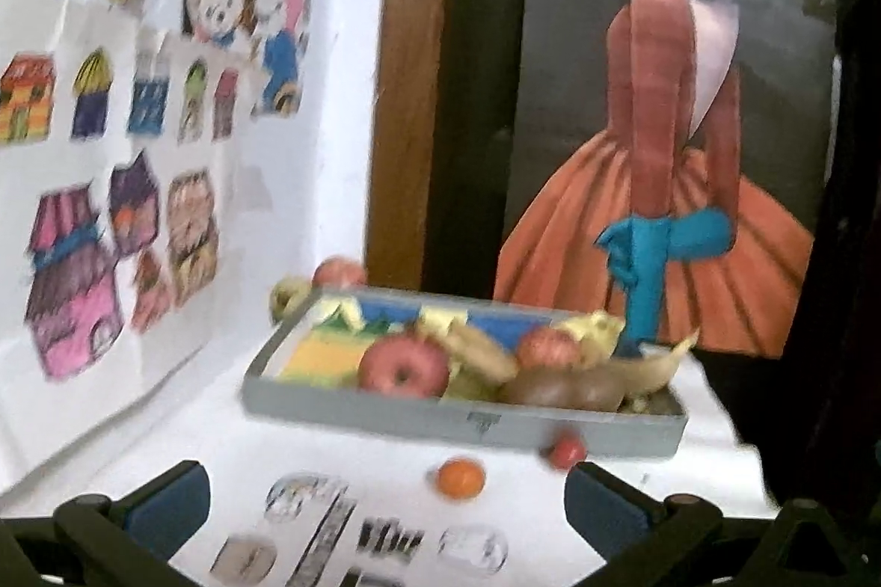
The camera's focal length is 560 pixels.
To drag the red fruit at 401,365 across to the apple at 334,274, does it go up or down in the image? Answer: up
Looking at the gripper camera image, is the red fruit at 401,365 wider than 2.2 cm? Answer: yes
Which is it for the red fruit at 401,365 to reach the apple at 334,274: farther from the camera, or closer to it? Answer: farther
